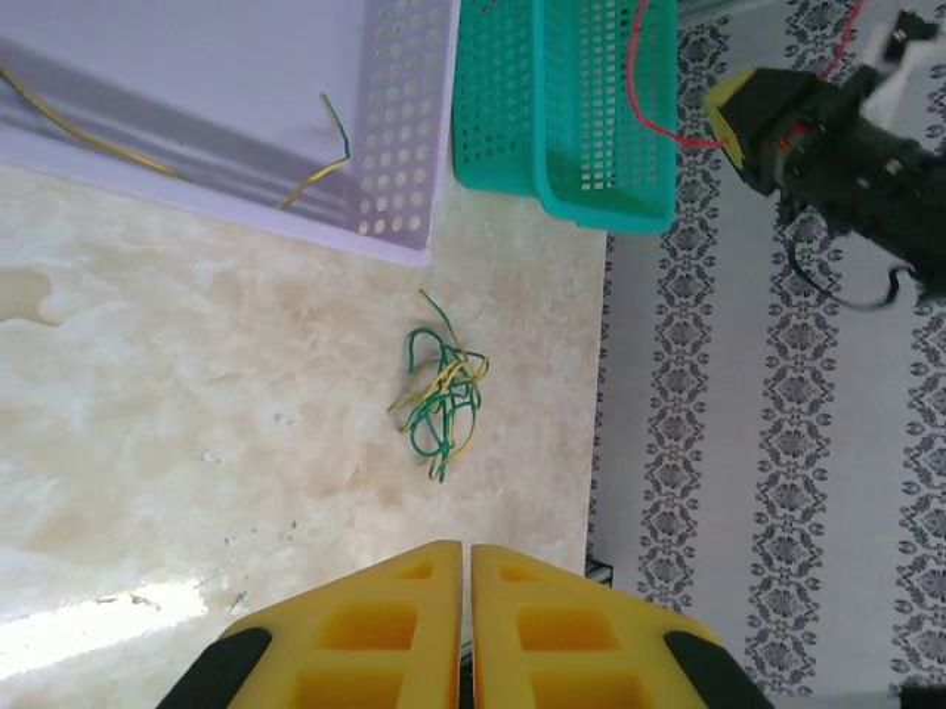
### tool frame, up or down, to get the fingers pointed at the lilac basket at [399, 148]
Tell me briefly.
You'd move up.

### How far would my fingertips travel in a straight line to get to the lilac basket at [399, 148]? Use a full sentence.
Measured at the fingertips, my distance to the lilac basket at [399, 148] is 12.8 in.

